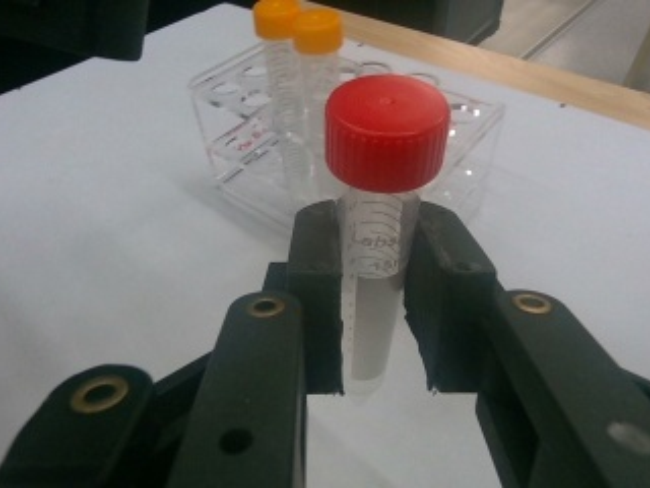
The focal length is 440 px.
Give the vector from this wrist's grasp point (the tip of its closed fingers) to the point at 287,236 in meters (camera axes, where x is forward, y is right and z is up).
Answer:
(0.154, -0.035, 0.011)

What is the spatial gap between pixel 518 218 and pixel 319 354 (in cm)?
22.3

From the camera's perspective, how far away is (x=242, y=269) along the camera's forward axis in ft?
0.82

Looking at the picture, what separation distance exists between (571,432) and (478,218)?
0.23 meters

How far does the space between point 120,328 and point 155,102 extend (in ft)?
0.74

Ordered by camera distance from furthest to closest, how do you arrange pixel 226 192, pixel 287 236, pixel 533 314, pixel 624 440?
pixel 226 192
pixel 287 236
pixel 533 314
pixel 624 440

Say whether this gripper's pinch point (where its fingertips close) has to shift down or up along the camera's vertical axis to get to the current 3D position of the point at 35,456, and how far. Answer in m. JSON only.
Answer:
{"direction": "down", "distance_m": 0.017}

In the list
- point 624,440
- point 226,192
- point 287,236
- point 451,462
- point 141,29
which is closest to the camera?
point 624,440

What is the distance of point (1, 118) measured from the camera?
14.62 inches

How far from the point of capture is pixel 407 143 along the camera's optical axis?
0.222 ft

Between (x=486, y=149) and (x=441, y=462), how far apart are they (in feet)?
0.65

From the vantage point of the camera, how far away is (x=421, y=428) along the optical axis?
18.6cm

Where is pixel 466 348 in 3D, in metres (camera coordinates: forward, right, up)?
(0.080, 0.026, -0.019)

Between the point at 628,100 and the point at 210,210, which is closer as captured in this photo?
the point at 210,210

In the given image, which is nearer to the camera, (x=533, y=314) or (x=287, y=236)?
(x=533, y=314)

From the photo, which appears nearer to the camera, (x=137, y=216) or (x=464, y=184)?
(x=464, y=184)

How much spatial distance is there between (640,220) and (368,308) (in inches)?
9.55

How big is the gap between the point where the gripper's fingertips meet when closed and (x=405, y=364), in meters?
0.11

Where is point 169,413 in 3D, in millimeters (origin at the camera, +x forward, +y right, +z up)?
(69, -24, -26)

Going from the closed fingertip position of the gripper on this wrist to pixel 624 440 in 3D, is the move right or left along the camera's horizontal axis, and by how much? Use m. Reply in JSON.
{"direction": "right", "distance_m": 0.020}

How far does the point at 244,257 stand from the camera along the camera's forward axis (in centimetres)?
25.7

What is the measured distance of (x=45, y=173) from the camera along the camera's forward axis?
31.8 cm

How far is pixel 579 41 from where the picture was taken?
6.476 feet

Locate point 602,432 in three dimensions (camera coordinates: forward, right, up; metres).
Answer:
(0.048, 0.031, -0.021)

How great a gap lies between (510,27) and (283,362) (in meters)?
2.46

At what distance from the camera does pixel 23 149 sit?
340mm

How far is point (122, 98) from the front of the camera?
1.269 ft
